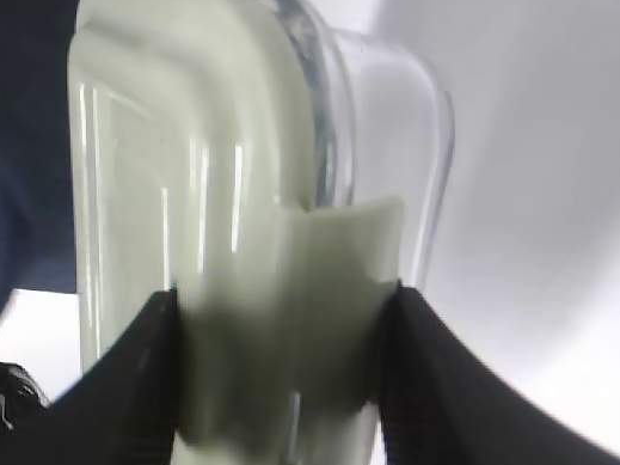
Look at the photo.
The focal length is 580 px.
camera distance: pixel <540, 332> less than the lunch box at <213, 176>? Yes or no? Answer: no
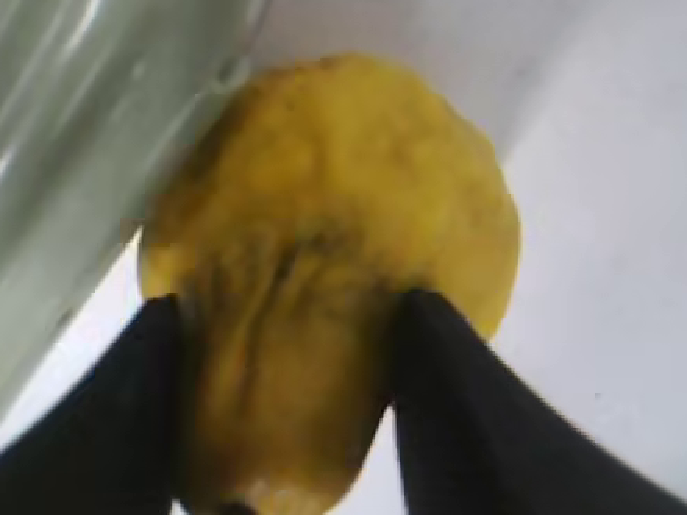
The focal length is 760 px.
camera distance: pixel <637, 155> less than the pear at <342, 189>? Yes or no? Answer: no
